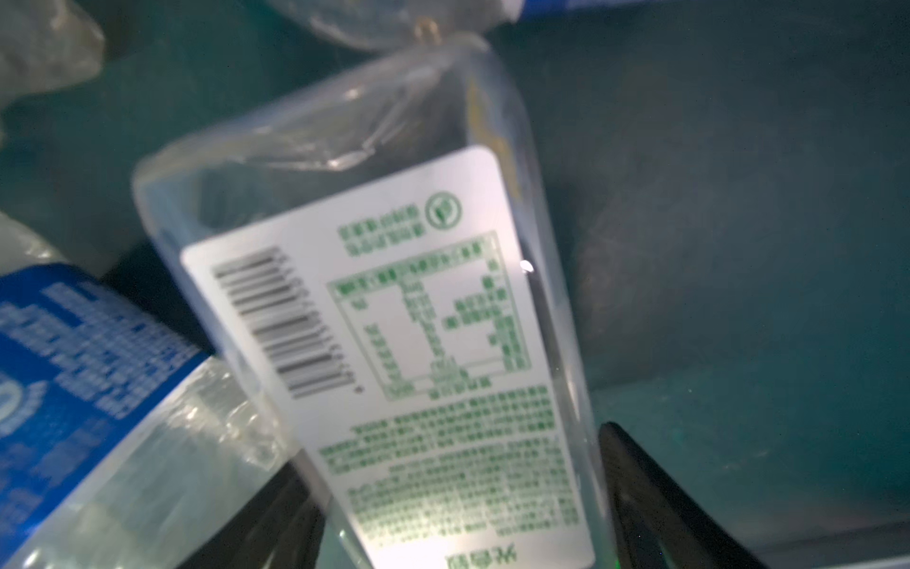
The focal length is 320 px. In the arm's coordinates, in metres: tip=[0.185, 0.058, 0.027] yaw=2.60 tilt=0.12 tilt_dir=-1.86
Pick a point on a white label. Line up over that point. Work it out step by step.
White label: at (368, 295)
Going straight down, the gripper lands at: (453, 443)
Error right in the image ~ -0.014 m
Error up in the image ~ 0.056 m
Image right, in the arm's axes = (cos(yaw), sin(yaw)) = (cos(2.60), sin(2.60)) = (-0.857, 0.516)
Image up, in the arm's axes = (-sin(yaw), cos(yaw)) = (-0.516, -0.857)
Move = error right * image right + error up * image up = -0.014 * (-0.857, 0.516) + 0.056 * (-0.516, -0.857) = (-0.017, -0.055) m
Goal = tip + move = (0.185, 0.058) + (-0.017, -0.055) = (0.168, 0.003) m
Distance to move = sqrt((-0.017)**2 + (-0.055)**2) = 0.058 m
Lined up already (within 0.02 m)? 0.058 >= 0.02, so no
